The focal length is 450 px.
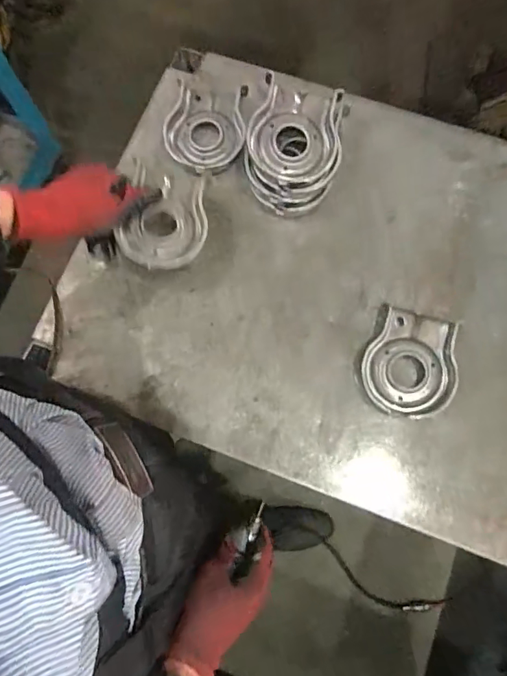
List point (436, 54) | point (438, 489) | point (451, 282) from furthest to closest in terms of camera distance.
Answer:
point (436, 54) → point (451, 282) → point (438, 489)

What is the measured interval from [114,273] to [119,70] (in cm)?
160.6

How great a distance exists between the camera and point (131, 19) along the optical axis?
5.622ft

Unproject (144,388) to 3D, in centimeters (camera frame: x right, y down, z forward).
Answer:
(-12.7, 5.9, 53.3)

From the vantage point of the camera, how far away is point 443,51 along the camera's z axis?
157.5 cm

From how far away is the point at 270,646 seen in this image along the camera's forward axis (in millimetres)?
1229

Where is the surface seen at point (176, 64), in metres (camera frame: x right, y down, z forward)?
(-0.107, -0.382, 0.631)

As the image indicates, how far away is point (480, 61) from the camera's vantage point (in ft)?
4.942

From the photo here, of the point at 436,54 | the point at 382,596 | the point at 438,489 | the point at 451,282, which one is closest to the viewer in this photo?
the point at 438,489

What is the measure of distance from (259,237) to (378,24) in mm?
1542

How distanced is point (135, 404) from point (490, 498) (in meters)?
0.407

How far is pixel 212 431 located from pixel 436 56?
5.519 ft

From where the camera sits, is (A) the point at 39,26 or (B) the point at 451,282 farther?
(A) the point at 39,26

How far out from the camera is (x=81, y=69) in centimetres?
176.8

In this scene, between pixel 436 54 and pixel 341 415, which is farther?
pixel 436 54

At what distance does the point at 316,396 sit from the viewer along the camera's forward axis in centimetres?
52.2

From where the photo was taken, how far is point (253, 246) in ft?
1.866

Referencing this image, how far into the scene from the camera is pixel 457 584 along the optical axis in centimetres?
114.9

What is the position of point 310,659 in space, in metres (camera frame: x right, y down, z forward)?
(0.150, 0.836, 1.186)

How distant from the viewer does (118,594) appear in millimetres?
322

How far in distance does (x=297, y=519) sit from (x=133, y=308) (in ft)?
2.757

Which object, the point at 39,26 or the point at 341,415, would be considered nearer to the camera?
the point at 341,415

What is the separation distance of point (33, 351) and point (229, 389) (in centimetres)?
25.3
